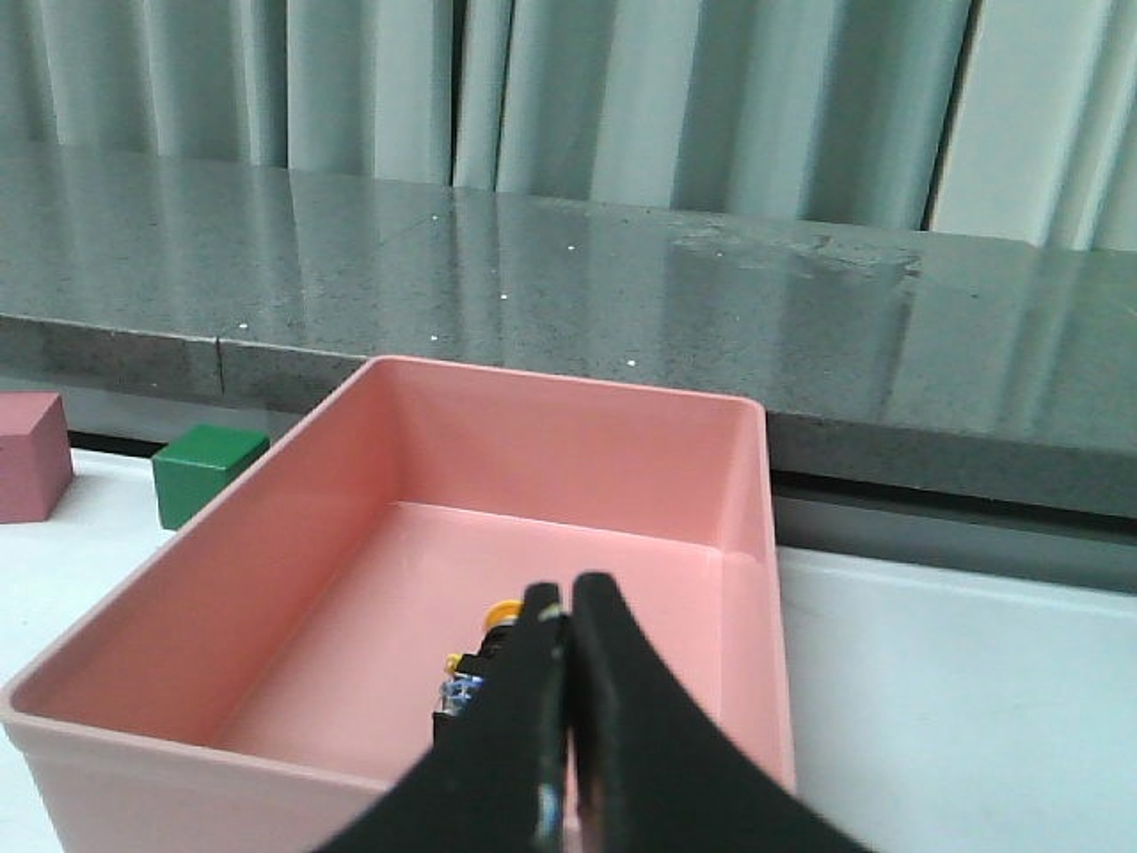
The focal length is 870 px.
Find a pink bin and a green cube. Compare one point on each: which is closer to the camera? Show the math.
Pink bin: at (246, 692), depth ~ 40.1 cm
Green cube: at (196, 466), depth ~ 51.2 cm
Depths: 40.1 < 51.2
Answer: pink bin
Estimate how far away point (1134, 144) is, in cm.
100.4
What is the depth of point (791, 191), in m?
1.11
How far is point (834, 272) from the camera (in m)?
0.85
